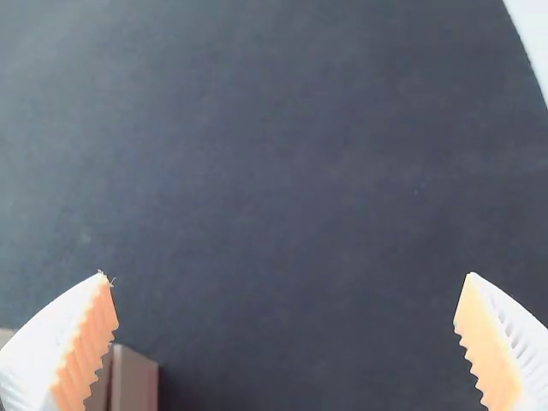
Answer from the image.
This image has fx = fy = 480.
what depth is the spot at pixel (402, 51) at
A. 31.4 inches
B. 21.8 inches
B
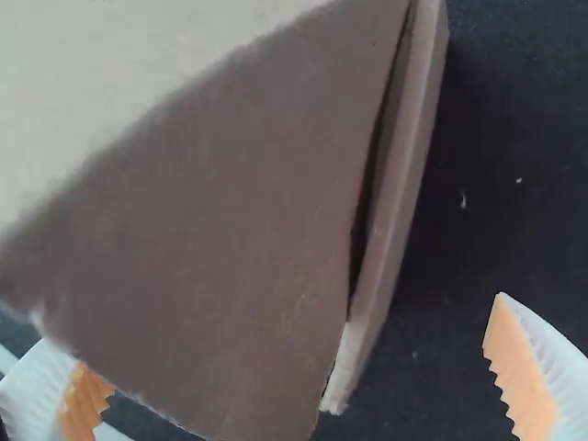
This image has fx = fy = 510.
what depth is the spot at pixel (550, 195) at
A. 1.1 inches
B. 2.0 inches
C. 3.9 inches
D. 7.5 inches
D
